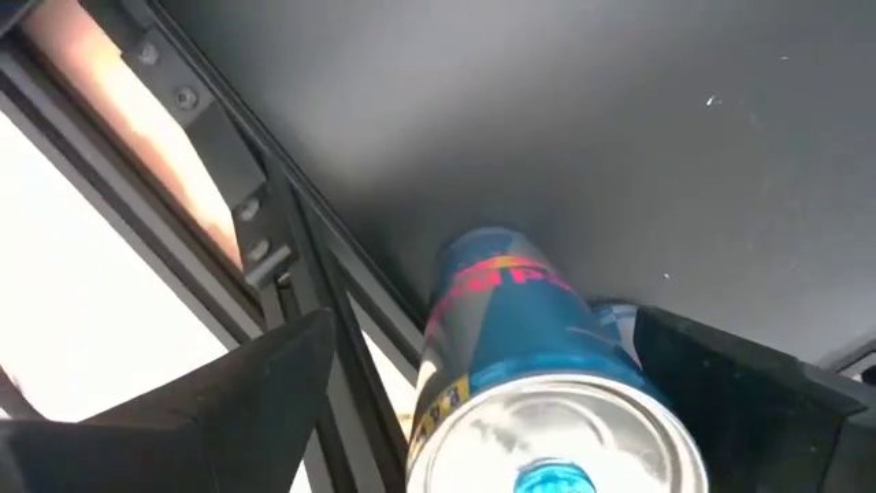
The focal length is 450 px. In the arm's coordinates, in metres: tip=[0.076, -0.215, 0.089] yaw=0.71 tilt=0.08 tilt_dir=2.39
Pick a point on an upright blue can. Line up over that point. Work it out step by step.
Upright blue can: pixel (527, 370)
Where the gripper would land: (482, 329)
Gap right in the image ≈ 0.006 m
Gap up in the image ≈ 0.007 m, ignoring height (the point only appears below the landing spot because of the viewpoint)
Image right, in the arm's axes = (cos(yaw), sin(yaw)) = (cos(0.71), sin(0.71)) = (0.758, 0.652)
Image up, in the arm's axes = (-sin(yaw), cos(yaw)) = (-0.652, 0.758)
Move = gap right × image right + gap up × image up = 0.006 × (0.758, 0.652) + 0.007 × (-0.652, 0.758) = (0.000, 0.009) m
New position = tip + move = (0.076, -0.215) + (0.000, 0.009) = (0.076, -0.206) m
Length of the move = √(0.000² + 0.009²) = 0.009 m
Lined up before moving (within 0.02 m)? 0.009 < 0.02, so yes
